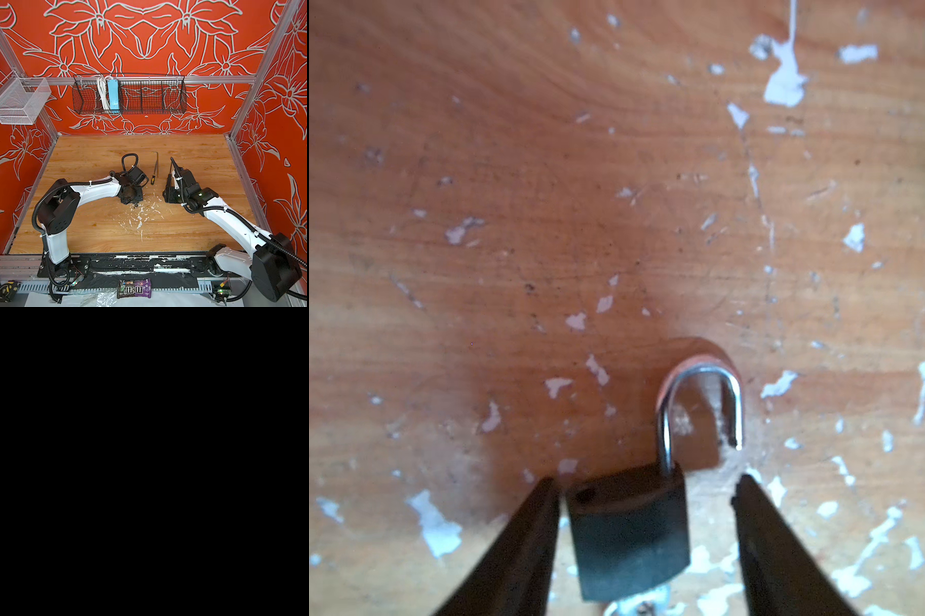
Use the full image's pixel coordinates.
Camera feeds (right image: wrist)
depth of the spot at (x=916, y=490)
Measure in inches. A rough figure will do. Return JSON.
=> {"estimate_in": 5}
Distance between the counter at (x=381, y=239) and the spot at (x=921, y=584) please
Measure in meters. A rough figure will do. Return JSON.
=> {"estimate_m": 0.21}
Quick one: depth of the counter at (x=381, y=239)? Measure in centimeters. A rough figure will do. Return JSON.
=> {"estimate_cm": 8}
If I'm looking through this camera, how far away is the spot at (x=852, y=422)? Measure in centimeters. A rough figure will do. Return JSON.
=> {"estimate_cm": 11}
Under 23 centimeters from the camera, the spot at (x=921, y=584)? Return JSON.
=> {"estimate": true}
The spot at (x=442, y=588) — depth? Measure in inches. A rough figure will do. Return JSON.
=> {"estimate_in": 4}
